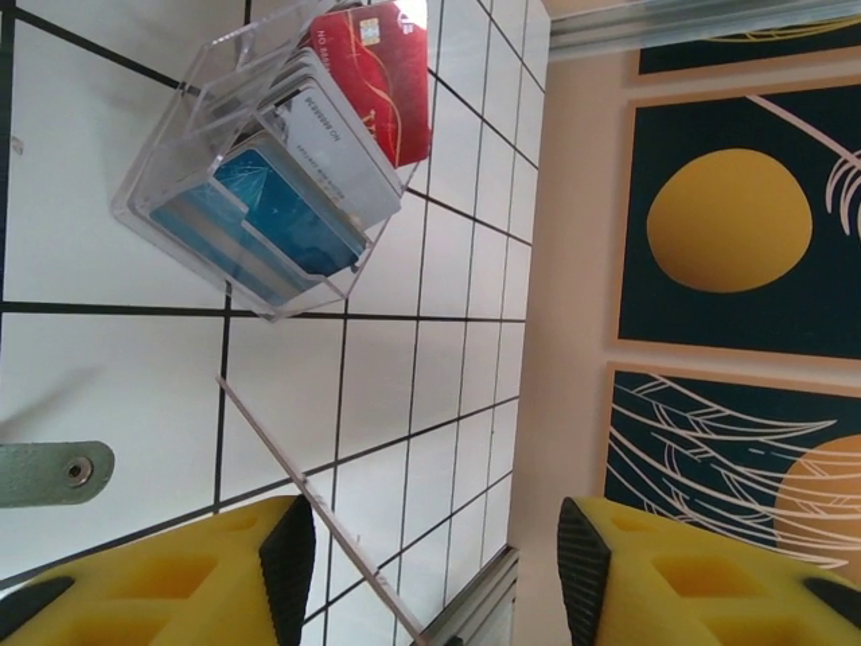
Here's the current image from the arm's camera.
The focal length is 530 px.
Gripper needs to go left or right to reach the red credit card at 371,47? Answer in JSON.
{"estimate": "left"}
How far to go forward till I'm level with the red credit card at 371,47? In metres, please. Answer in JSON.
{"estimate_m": 0.201}
